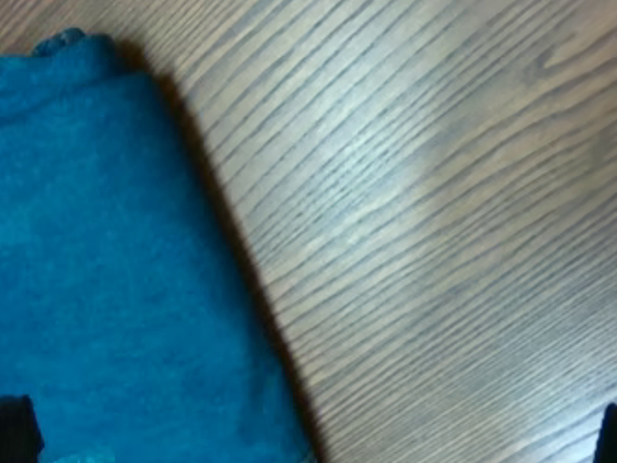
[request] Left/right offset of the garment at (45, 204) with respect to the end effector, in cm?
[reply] 14.2 centimetres to the left
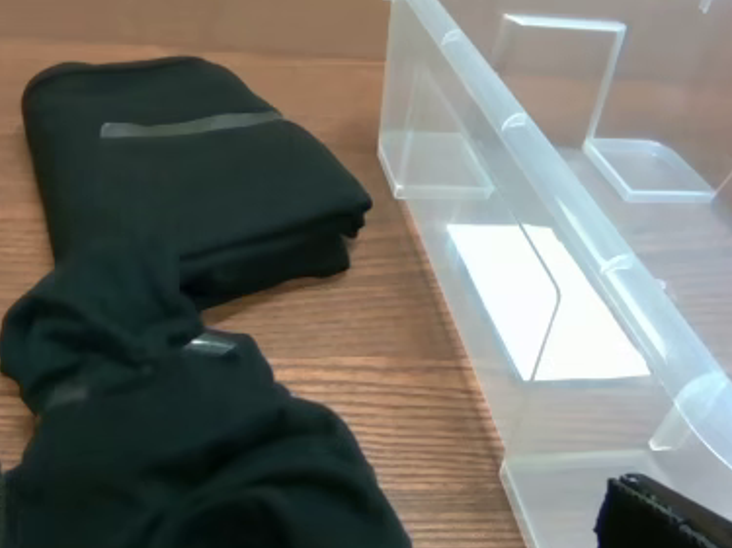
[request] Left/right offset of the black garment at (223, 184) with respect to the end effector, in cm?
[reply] 4.4 centimetres to the left
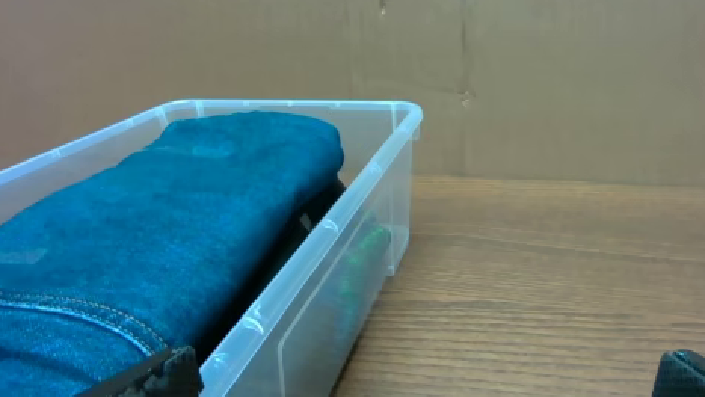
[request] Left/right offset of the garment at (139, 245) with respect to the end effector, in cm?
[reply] 15.6 centimetres to the left
